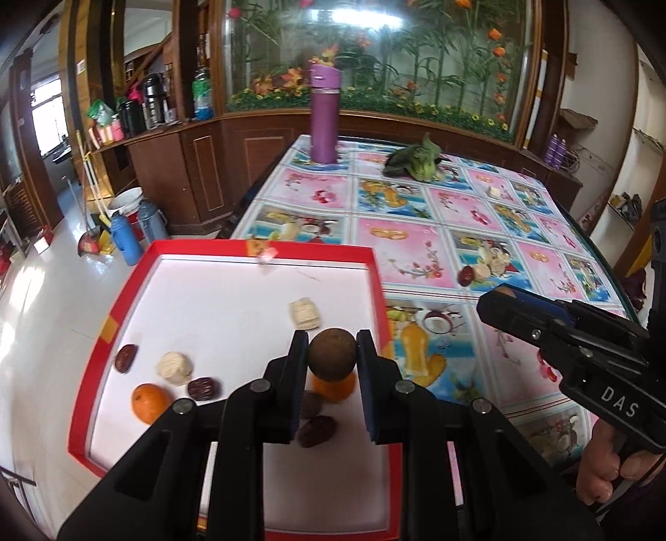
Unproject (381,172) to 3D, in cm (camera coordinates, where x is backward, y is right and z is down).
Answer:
(-50.2, 10.6, -21.3)

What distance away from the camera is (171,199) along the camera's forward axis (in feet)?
4.31

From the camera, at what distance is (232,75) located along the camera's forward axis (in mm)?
1011

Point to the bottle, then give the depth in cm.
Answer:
(324, 117), 45.2 cm

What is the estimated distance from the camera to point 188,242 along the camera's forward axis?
260 mm

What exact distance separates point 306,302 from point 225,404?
0.481ft

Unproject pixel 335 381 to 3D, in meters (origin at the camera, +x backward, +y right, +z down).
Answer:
(-0.108, 0.002, 0.048)

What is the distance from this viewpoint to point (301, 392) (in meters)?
0.09

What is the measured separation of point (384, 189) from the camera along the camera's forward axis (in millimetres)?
446

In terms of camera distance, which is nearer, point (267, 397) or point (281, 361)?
point (267, 397)

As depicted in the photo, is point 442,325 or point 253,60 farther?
point 253,60

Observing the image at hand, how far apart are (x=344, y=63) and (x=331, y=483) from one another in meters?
1.49

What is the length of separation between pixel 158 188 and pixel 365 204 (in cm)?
145.4

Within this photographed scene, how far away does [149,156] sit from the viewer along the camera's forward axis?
1.08 metres

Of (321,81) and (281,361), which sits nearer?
(281,361)

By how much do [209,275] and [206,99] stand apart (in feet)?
4.30

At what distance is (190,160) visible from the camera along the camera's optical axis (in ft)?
3.84

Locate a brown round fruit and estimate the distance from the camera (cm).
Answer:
(332,359), 10.2 cm

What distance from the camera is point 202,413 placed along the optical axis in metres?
0.07
